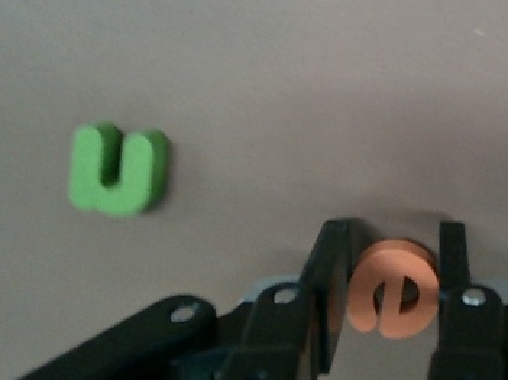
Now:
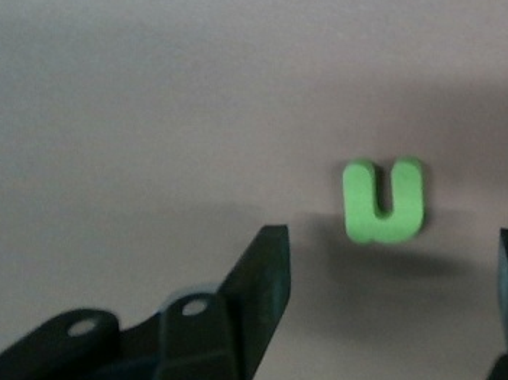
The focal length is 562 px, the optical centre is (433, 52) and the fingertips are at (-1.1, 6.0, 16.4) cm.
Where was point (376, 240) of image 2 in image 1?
[97, 208]
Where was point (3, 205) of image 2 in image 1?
out of view
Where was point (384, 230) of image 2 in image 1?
[107, 199]
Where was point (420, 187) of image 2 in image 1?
[151, 161]
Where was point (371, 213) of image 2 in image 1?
[96, 180]
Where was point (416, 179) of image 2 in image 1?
[147, 153]
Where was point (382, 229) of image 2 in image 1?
[105, 198]
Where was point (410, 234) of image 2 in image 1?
[131, 209]
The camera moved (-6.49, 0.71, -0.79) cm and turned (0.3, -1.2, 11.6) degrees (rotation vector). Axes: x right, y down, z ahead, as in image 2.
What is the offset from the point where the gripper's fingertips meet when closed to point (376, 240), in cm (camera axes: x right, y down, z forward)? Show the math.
Same point in image 1: (97, 208)
Lens distortion: small
With the camera's turn undone = (97, 208) rotated by (-0.3, 1.2, -11.6) degrees = (150, 272)
Disparity in x = 150 - 376 = -226 px
Pixels from centre = 150 - 433 = -283 px
Depth = (focal length × move right - pixels from centre × move ahead) / disparity = (562 × (-6.49) - (-283) × (-0.79)) / (-226) = (-3647.38 - 223.57) / (-226) = -3870.95 / (-226) = 17.1 cm
Right of the camera = (x - centre x) × depth / focal length = (376 - 433) × 17.1 / 562 = -1.7 cm
Down from the camera = (y - centre y) × depth / focal length = (240 - 52) × 17.1 / 562 = 5.7 cm
From the fingertips = (right, down, depth) - fingertips = (-1.7, 5.7, 17.1) - (-1.1, 6.0, 16.4) = (-0.6, -0.3, 0.7) cm
Between the fingers? maybe
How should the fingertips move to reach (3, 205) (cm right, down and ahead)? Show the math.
Same point in image 1: out of view, so can't triangulate
Depth by eye ≈ 18.1 cm
Right of the camera ≈ -14.0 cm
Down from the camera ≈ 5.0 cm
From the fingertips = (right, down, depth) - fingertips = (-14.0, 5.0, 18.1) - (-1.1, 6.0, 16.4) = (-12.9, -1.0, 1.7) cm
Between the fingers? no
